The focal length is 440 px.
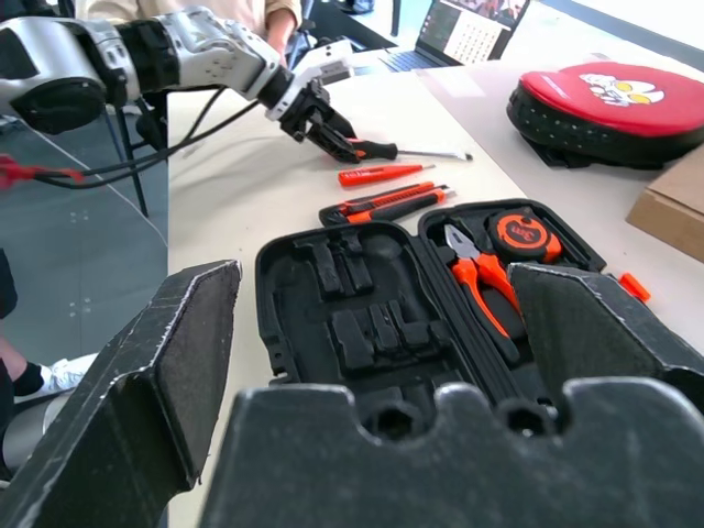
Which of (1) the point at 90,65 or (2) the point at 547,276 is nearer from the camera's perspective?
(2) the point at 547,276

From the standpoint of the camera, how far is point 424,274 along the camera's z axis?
1.193 ft

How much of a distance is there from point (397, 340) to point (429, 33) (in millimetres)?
1047

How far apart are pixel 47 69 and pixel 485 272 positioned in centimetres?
36.0

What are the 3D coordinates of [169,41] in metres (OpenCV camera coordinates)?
(-0.148, -0.187, 0.368)

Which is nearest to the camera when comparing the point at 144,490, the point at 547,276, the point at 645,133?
the point at 144,490

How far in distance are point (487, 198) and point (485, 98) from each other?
0.852 ft

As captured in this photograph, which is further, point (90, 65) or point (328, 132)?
point (328, 132)

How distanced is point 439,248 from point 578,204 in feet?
0.674

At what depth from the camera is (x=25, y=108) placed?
1.020 feet

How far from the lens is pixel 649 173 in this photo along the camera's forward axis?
511 mm

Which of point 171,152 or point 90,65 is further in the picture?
point 171,152

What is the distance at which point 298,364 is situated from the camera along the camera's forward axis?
0.319m

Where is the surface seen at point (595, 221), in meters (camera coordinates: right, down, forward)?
(0.263, -0.043, 0.460)

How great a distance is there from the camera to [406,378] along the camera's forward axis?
1.009 ft

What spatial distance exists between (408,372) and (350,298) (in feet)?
0.272

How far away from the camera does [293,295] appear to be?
0.372 metres

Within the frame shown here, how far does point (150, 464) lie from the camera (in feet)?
0.202

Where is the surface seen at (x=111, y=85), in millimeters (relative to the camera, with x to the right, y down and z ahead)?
(-184, -140, 344)

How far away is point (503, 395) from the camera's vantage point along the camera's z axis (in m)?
0.288

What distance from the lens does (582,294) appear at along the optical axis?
7.3cm

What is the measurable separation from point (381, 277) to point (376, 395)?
0.113 m

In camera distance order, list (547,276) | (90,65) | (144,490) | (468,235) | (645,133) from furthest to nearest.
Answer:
(645,133), (468,235), (90,65), (547,276), (144,490)
